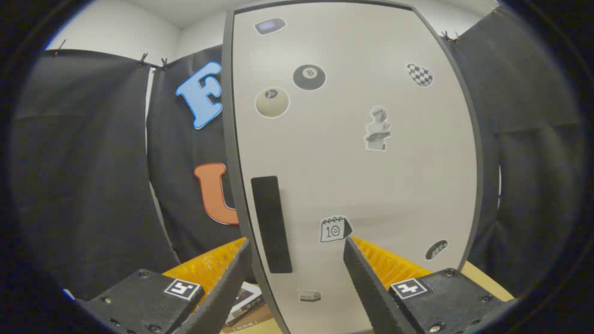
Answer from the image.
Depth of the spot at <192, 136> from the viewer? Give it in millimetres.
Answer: Looks like 905mm.
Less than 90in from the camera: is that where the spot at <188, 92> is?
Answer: yes
